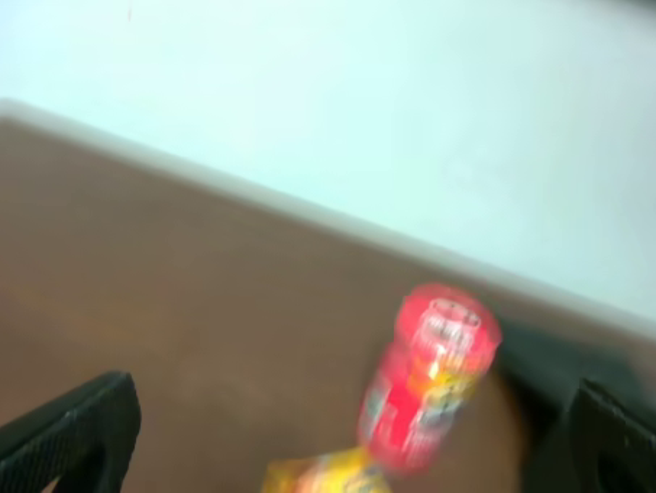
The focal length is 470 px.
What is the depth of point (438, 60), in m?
0.569
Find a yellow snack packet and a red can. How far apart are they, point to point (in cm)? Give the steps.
Yellow snack packet: at (342, 471), depth ≈ 28.9 cm
Red can: at (439, 354), depth ≈ 30.8 cm
Offset in the image plane ≈ 9.3 cm
Depth offset = 30.8 − 28.9 = 1.9 cm
Distance = √(offset in the image plane² + depth offset²) = √(9.3² + 1.9²) = 9.5 cm
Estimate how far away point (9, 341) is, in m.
0.331
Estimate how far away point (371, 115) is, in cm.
60.4
